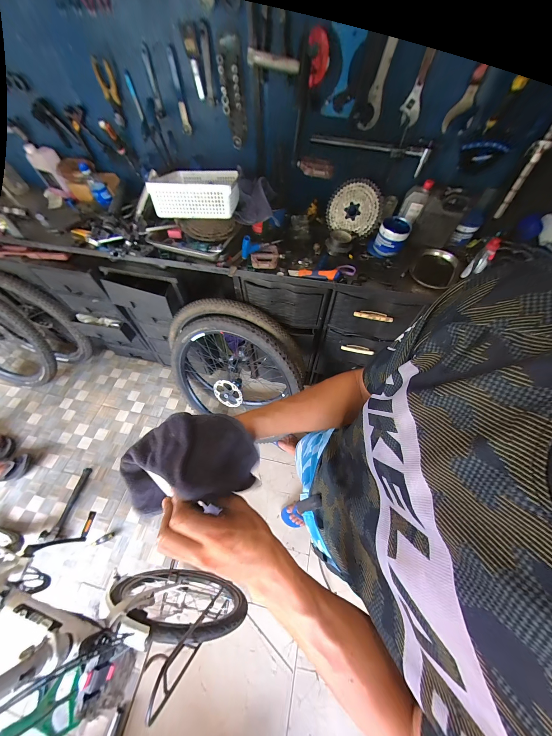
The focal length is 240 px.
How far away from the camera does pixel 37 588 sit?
34.69 inches

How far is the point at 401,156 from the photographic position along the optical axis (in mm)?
813

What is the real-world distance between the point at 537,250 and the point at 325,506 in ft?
3.569

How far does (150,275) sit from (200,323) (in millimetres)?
275

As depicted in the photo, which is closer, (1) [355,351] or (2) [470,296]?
(2) [470,296]

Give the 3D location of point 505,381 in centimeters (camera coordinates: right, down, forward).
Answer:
(15.8, 0.9, 16.6)

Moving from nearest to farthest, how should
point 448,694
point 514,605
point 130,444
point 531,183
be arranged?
point 514,605 → point 448,694 → point 531,183 → point 130,444

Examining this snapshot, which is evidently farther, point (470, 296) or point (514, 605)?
point (470, 296)

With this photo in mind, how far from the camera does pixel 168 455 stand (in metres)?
0.291

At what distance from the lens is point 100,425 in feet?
4.903

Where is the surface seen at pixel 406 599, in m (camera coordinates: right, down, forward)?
(0.112, 0.198, 0.208)

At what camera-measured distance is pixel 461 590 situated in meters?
0.163

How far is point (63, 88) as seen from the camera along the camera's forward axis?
85.4 cm

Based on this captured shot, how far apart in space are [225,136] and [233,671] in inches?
80.09

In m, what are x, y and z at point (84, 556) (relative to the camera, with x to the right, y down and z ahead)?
(-0.890, 0.877, 1.129)

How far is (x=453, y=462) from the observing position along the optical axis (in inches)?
7.08

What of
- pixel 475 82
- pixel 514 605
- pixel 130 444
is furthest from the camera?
pixel 130 444

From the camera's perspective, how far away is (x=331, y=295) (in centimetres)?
87.8

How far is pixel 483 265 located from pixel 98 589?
79.11 inches

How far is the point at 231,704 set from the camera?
923mm

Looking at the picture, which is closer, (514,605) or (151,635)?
(514,605)

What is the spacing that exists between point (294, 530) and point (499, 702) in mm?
1232

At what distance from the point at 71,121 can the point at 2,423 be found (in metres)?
1.630
